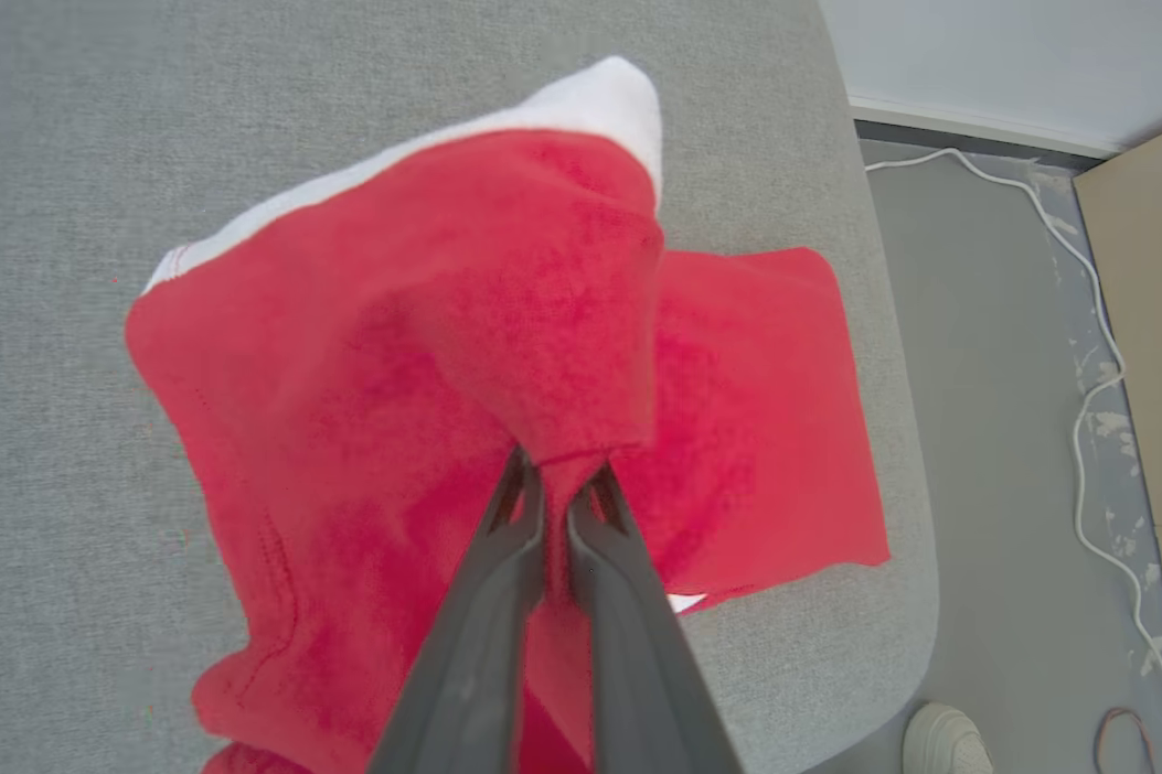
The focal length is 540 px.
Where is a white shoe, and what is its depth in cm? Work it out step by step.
Location: (946, 753)
Edges: (903, 748), (985, 748)
Apparent size = 985 − 903 = 82 px
Actual size ≈ 8.9 cm
Distance = focal length × actual size ÷ apparent size = 540 × 8.9 ÷ 82 = 58.6 cm
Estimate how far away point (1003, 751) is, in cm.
71.7
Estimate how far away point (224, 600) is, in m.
0.187
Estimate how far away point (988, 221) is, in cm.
85.1
